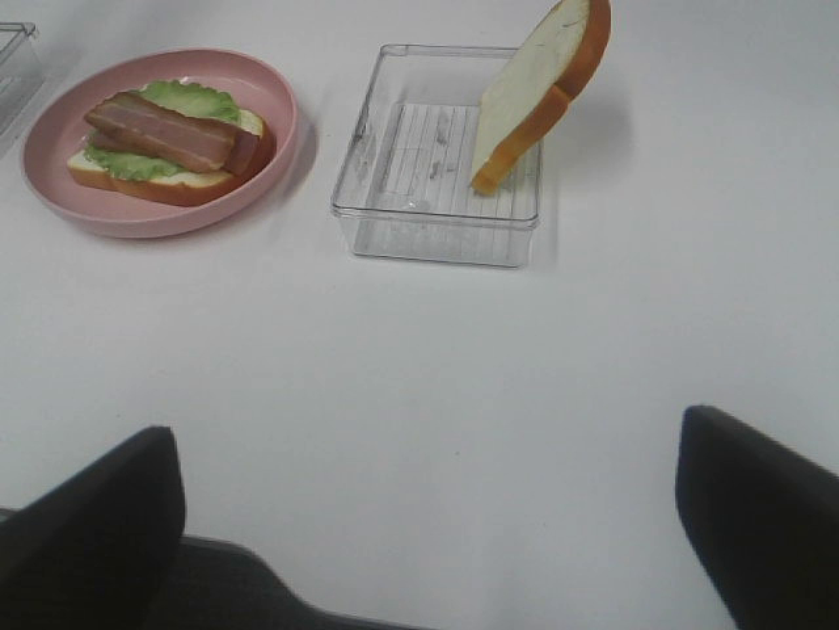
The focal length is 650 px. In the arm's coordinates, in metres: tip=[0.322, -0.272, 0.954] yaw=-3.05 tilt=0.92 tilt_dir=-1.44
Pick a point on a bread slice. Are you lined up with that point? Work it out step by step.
Bread slice: at (548, 71)
Where the gripper would land if lowered vertically: (435, 607)
Offset right in the picture ≈ 0.079 m
Offset up in the picture ≈ 0.301 m
Picture right, in the arm's axes = (cos(yaw), sin(yaw)) = (cos(-3.05), sin(-3.05)) = (-0.996, -0.091)
Picture up, in the arm's axes = (-sin(yaw), cos(yaw)) = (0.091, -0.996)
Move = offset right × picture right + offset up × picture up = 0.079 × (-0.996, -0.091) + 0.301 × (0.091, -0.996) = (-0.051, -0.307) m
New position = tip + move = (0.322, -0.272) + (-0.051, -0.307) = (0.271, -0.579) m
Distance to move = √((-0.051)² + (-0.307)²) = 0.311 m
Lined up (within 0.02 m)? 0.311 ≥ 0.02, so no
